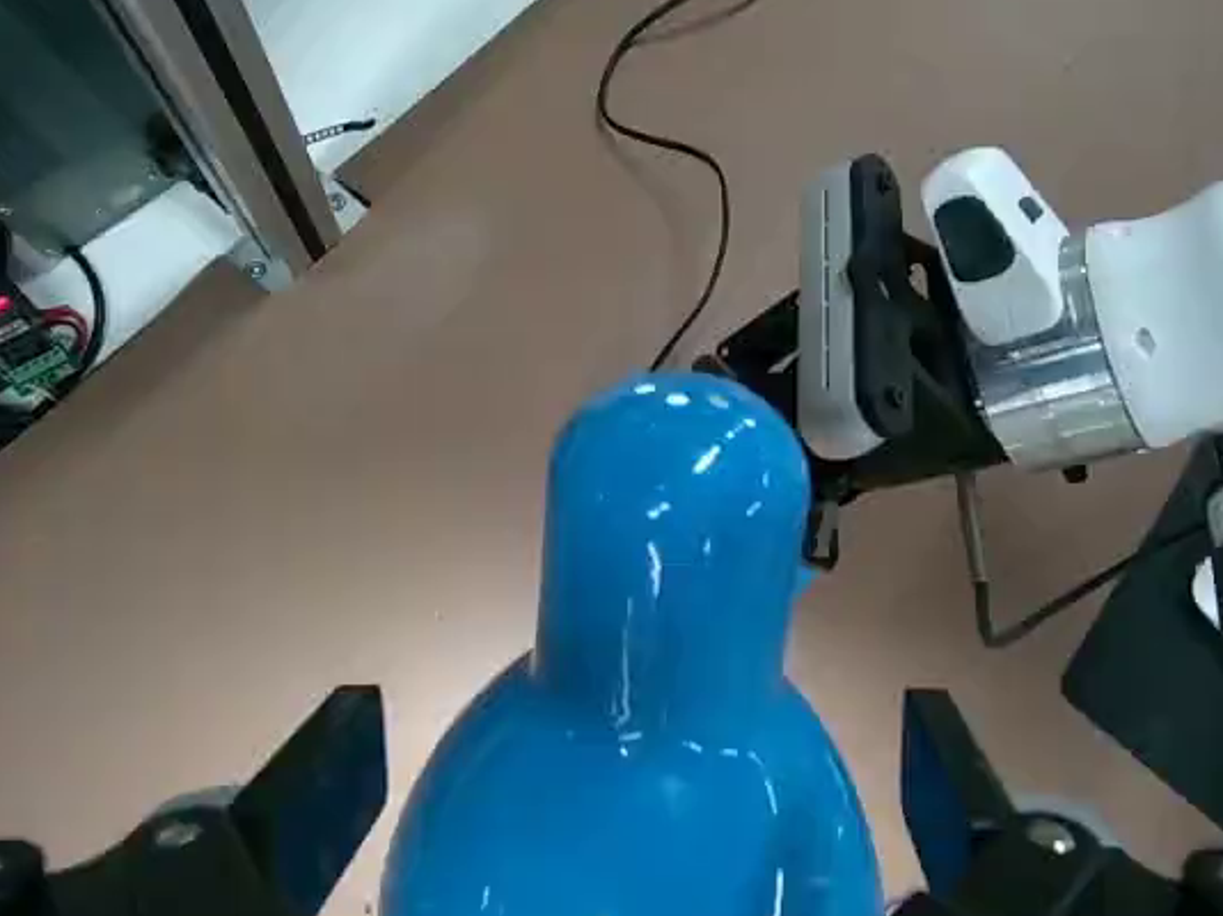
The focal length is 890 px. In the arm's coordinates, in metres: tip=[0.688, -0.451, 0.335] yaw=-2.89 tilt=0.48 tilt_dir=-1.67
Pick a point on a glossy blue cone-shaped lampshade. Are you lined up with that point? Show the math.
Glossy blue cone-shaped lampshade: pixel (646, 770)
Going straight down, the gripper lands at: (641, 701)
Offset right in the picture ~ 0.002 m
Offset up in the picture ~ -0.013 m
Picture right, in the arm's axes = (cos(yaw), sin(yaw)) = (cos(-2.89), sin(-2.89)) = (-0.969, -0.249)
Picture up, in the arm's axes = (-sin(yaw), cos(yaw)) = (0.249, -0.969)
Move = offset right * picture right + offset up * picture up = 0.002 * (-0.969, -0.249) + (-0.013) * (0.249, -0.969) = (-0.005, 0.012) m
New position = tip + move = (0.688, -0.451) + (-0.005, 0.012) = (0.683, -0.439) m
Distance to move = sqrt((-0.005)**2 + 0.012**2) = 0.013 m
Lined up (within 0.02 m)? 0.013 < 0.02, so yes
